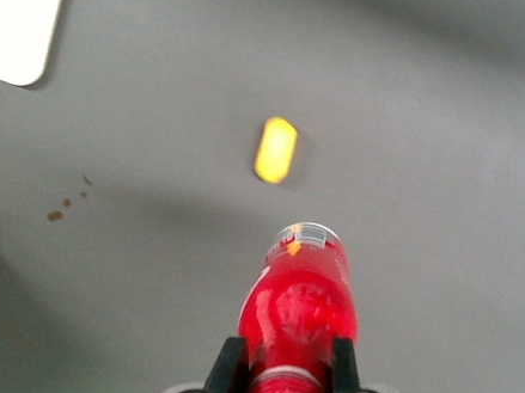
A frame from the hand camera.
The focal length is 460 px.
Making a collage where they overlap and the real depth order is kept, which of the bottle located at (294, 331) or the lemon goes behind? the lemon
If this photo were flipped upside down, would the bottle located at (294, 331) appear below the lemon? no
Which of the bottle located at (294, 331) or the lemon could a straight wire from the camera reach using the shorter length? the bottle
